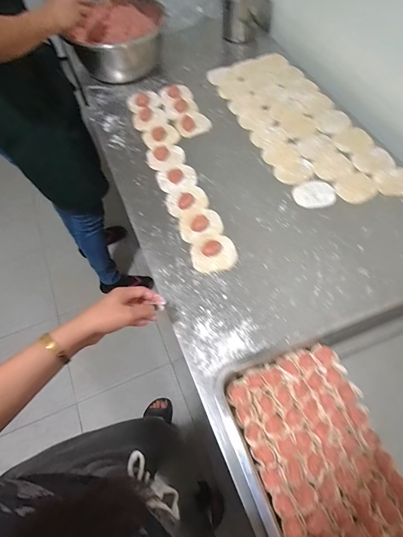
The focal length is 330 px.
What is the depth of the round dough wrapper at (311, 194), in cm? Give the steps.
Edges: (291, 195), (336, 195)
Real size: about 9.6 cm
Apparent size = 336 - 291 = 45 px
Distance from the camera = focal length * real size / apparent size = 330 * 9.6 / 45 = 70.4 cm
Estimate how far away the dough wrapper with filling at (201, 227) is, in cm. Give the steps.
Edges: (179, 231), (220, 218)
Real size: about 8.8 cm
Apparent size = sqrt((220 - 179)^2 + (231 - 218)^2) = 43 px
Distance from the camera = focal length * real size / apparent size = 330 * 8.8 / 43 = 67.5 cm
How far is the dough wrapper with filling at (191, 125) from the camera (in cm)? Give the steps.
Edges: (174, 125), (211, 125)
Real size: about 9.5 cm
Apparent size = 211 - 174 = 37 px
Distance from the camera = focal length * real size / apparent size = 330 * 9.5 / 37 = 84.7 cm
